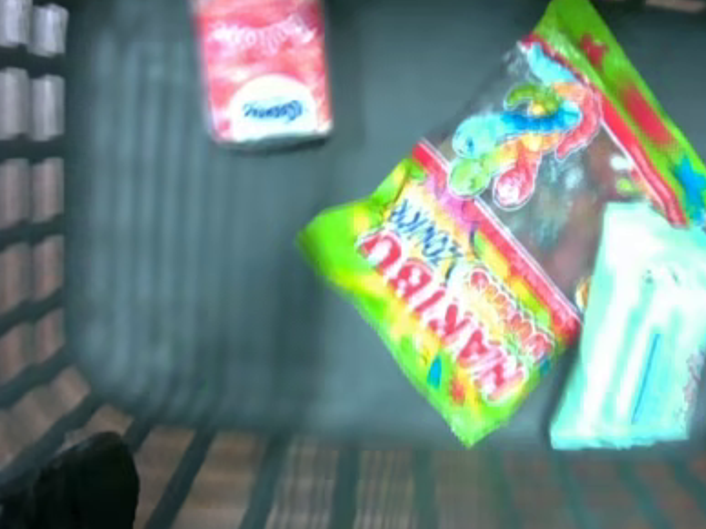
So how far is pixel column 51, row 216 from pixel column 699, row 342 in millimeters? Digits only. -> 307
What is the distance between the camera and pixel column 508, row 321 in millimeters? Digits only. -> 276
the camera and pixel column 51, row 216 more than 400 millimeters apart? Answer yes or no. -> No.
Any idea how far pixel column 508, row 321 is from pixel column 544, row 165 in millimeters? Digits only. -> 76
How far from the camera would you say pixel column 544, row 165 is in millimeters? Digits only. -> 258
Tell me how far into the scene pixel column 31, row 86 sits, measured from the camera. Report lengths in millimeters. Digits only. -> 260
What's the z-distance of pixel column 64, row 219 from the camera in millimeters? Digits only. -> 294
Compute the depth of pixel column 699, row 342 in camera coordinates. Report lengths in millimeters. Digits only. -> 268
